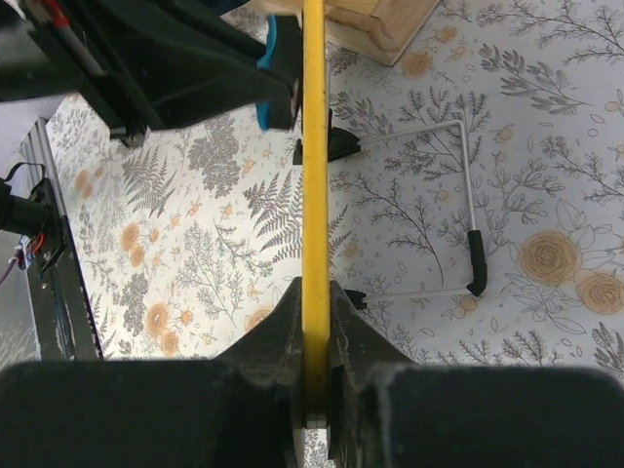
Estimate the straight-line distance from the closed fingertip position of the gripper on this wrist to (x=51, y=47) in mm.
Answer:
165

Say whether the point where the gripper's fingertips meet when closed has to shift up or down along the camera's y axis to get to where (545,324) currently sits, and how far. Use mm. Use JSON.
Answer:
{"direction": "down", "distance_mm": 43}

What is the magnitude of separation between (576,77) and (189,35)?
28.4 centimetres

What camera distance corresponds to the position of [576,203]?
29.5 cm

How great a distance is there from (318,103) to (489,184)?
257 millimetres

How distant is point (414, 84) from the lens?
398 mm

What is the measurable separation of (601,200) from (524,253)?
6.1 cm

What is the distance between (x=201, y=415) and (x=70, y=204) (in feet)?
2.652

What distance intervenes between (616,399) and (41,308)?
80.1 cm

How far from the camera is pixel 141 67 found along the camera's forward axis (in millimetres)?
223

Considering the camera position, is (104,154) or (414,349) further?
(104,154)

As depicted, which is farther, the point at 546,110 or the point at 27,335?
the point at 27,335

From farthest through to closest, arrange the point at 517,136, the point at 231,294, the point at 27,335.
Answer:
the point at 27,335 → the point at 231,294 → the point at 517,136

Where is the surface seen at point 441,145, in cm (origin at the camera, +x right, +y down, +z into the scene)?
(11.2, -7.7, 36.6)

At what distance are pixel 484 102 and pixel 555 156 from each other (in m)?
0.077

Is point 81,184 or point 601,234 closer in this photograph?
point 601,234

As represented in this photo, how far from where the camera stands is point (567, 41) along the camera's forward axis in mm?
329

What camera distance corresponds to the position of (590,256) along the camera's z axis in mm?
282

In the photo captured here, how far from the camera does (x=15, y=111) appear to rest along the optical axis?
889mm

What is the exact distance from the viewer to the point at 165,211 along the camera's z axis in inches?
22.39

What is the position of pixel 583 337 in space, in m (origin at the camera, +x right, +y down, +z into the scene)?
(0.179, 0.068, 0.272)

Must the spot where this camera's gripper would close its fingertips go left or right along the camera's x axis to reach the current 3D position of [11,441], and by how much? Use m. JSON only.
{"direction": "left", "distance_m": 0.023}

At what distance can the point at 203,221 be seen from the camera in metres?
0.517

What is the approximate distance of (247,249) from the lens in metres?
0.464

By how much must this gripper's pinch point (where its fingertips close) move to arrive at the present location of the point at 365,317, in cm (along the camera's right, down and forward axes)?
(4.4, 5.2, 21.3)

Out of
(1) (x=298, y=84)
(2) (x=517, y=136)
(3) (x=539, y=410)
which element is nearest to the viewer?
(3) (x=539, y=410)

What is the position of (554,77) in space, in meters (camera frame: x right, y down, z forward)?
(0.190, -0.123, 0.327)
